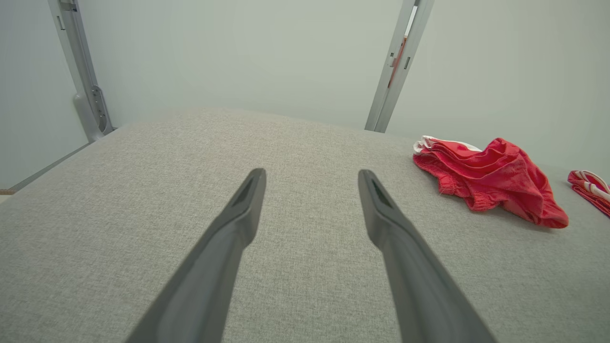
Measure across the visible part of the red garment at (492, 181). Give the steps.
Actual size ≈ 9.3 cm
Opposite edges: (486, 209), (502, 138)
Apparent size = √((502 - 486)² + (209 - 138)²) = 73 px
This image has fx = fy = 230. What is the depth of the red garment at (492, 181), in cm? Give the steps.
Distance from the camera = focal length · actual size / apparent size = 230 · 9.3 / 73 = 29.3 cm
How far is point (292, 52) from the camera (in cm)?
70.9
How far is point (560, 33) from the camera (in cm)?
60.3
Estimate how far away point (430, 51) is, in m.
0.669
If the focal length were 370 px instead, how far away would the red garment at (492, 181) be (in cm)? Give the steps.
Distance from the camera = focal length · actual size / apparent size = 370 · 9.3 / 73 = 47.1 cm
